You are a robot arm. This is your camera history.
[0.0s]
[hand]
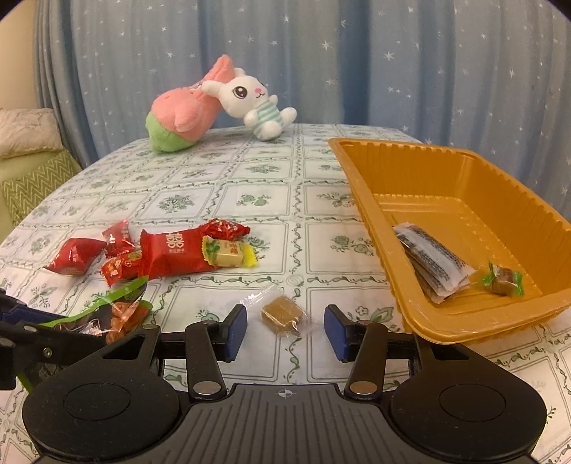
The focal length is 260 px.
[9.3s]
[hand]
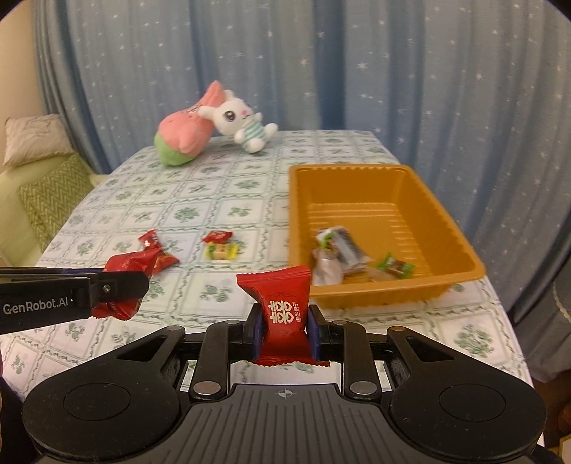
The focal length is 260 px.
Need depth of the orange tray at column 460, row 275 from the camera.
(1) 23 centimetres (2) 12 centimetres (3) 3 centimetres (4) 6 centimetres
(1) 23 centimetres
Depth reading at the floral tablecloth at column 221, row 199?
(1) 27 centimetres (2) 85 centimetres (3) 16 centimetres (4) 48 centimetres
(4) 48 centimetres
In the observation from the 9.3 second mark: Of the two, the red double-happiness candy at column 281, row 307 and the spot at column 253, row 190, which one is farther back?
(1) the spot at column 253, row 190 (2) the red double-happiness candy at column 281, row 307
(1) the spot at column 253, row 190
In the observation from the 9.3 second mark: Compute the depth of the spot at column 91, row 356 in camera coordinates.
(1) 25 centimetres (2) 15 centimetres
(1) 25 centimetres
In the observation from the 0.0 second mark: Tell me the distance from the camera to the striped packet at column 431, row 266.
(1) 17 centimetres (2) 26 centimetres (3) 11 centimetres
(1) 17 centimetres
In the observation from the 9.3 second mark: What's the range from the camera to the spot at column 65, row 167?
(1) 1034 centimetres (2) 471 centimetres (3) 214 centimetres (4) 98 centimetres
(4) 98 centimetres
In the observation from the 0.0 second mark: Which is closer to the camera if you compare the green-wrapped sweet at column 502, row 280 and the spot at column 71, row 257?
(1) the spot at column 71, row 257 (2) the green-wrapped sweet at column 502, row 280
(2) the green-wrapped sweet at column 502, row 280
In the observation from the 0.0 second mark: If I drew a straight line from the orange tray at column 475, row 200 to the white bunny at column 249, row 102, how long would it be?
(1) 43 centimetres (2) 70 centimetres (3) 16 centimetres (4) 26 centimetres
(1) 43 centimetres
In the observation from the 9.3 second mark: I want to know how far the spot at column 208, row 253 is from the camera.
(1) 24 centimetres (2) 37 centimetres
(2) 37 centimetres
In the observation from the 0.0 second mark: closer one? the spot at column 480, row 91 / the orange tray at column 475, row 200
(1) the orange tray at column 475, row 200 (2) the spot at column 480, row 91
(1) the orange tray at column 475, row 200
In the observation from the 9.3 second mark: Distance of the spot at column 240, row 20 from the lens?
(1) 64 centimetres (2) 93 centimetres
(1) 64 centimetres
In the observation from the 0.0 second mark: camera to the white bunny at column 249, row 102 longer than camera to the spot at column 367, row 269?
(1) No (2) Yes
(2) Yes
